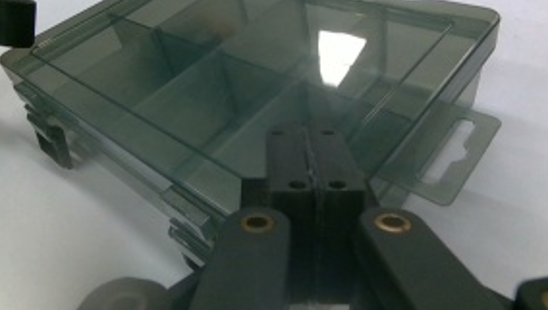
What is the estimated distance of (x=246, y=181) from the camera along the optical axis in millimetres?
90

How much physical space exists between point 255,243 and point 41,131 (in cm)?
16.8

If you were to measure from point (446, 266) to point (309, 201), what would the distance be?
27 mm

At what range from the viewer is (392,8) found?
0.611 ft

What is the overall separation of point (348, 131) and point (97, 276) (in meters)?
0.112

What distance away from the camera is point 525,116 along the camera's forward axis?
0.182 meters

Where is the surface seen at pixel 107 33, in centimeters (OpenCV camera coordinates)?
(-9.3, -6.8, 22.7)

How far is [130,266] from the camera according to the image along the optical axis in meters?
0.164

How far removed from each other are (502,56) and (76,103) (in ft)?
0.670

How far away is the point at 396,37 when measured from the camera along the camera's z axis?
6.91 inches

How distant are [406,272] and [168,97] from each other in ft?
0.436

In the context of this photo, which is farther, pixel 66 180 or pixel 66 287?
pixel 66 180

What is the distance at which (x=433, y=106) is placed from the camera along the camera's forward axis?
0.133 m

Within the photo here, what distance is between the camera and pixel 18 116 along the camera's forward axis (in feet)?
0.821

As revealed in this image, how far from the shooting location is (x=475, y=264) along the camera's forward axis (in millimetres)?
142

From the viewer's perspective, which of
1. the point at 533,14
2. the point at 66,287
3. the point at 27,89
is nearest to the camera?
the point at 66,287

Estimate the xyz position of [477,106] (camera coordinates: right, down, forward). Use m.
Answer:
(0.092, -0.022, 0.191)

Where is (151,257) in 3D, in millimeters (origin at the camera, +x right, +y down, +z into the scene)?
(-48, 40, 165)

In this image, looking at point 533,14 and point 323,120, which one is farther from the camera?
point 533,14

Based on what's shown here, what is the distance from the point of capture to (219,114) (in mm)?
163

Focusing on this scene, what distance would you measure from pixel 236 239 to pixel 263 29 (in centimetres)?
15.1

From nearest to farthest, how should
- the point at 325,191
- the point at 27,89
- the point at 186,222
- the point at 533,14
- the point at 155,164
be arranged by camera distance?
the point at 325,191, the point at 186,222, the point at 155,164, the point at 27,89, the point at 533,14

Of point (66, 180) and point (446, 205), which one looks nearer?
point (446, 205)
